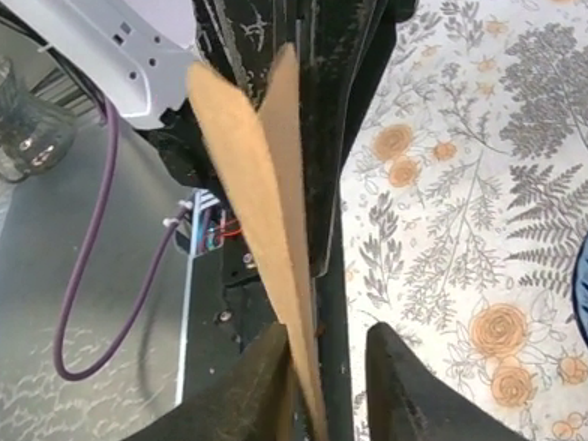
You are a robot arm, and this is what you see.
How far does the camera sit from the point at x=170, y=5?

Approximately 83.8 centimetres.

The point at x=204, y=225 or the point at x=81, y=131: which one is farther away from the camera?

The point at x=81, y=131.

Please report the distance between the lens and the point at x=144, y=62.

Approximately 49.3 centimetres.

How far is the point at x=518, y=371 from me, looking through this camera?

Approximately 41.1 centimetres.

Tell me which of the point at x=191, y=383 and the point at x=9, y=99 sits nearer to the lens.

The point at x=191, y=383.

